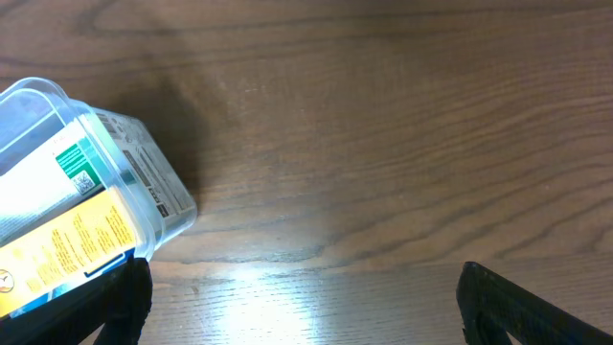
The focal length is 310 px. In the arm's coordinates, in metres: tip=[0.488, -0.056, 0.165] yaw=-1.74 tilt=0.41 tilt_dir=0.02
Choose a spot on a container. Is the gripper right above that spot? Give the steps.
Container: pixel (79, 149)
Where the gripper would land: (321, 207)
Error right in the picture ≈ -0.150 m
Error up in the picture ≈ 0.046 m
Picture right, in the arm's axes = (cos(yaw), sin(yaw)) = (cos(-1.74), sin(-1.74)) = (-0.168, -0.986)
Picture up, in the arm's axes = (-sin(yaw), cos(yaw)) = (0.986, -0.168)
Move = error right × picture right + error up × picture up = -0.150 × (-0.168, -0.986) + 0.046 × (0.986, -0.168) = (0.071, 0.140) m
Target = tip + move = (0.488, -0.056) + (0.071, 0.140) = (0.559, 0.084) m
Length of the move = √(0.071² + 0.140²) = 0.157 m
Lined up (within 0.02 m)? 0.157 ≥ 0.02, so no
